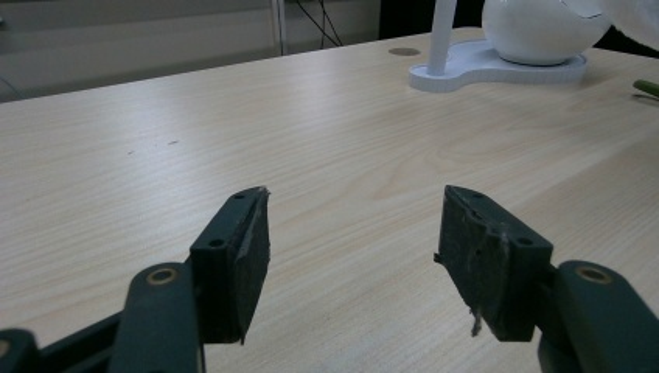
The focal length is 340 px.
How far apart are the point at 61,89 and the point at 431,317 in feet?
5.644

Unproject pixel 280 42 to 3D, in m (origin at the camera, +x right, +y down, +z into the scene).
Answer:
(-0.236, -0.695, 1.625)

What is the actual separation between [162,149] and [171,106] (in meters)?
0.096

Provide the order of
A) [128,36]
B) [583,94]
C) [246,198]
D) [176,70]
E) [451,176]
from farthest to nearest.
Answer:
[176,70] > [128,36] > [583,94] > [451,176] > [246,198]

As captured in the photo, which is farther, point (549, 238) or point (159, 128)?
point (159, 128)

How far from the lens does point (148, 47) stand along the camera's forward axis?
4.631ft

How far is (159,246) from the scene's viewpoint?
179 mm

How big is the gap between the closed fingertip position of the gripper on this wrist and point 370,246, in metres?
0.070

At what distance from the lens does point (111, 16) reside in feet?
4.268

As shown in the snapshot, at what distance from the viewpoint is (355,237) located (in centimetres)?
18.4

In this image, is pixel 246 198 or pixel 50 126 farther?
pixel 50 126

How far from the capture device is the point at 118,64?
1397 mm

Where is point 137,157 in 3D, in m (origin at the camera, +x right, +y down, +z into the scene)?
(-0.147, -0.022, 0.256)

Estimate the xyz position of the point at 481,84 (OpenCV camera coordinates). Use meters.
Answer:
(0.173, -0.116, 0.383)

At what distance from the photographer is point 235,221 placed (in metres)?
0.082

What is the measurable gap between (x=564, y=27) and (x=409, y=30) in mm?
1235

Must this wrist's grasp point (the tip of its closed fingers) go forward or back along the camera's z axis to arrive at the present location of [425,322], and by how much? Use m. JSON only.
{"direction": "forward", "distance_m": 0.028}

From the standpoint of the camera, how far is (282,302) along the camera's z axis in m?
0.150

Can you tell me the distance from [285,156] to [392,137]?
0.091m

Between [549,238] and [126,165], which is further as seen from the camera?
[126,165]

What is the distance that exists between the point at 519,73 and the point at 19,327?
18.14 inches

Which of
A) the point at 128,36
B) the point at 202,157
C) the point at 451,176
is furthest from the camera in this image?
the point at 128,36

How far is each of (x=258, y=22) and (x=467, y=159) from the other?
1.553 meters

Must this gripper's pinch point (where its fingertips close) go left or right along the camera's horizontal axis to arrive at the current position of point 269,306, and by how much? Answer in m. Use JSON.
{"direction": "left", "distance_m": 0.036}

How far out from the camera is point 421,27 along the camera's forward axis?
4.641 ft

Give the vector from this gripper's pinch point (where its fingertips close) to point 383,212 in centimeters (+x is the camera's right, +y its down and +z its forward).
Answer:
(2.2, 0.8, 8.8)

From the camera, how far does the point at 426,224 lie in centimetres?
19.1
